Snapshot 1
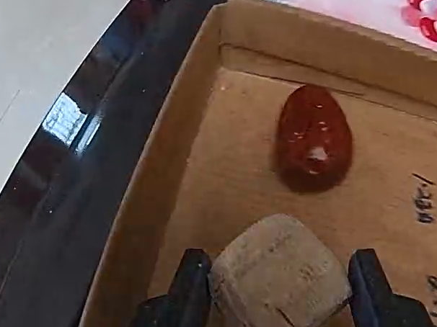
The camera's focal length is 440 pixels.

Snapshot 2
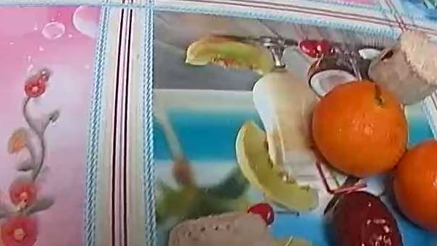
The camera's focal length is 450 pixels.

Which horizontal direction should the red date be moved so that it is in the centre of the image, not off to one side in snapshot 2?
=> left
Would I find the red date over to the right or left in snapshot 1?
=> right
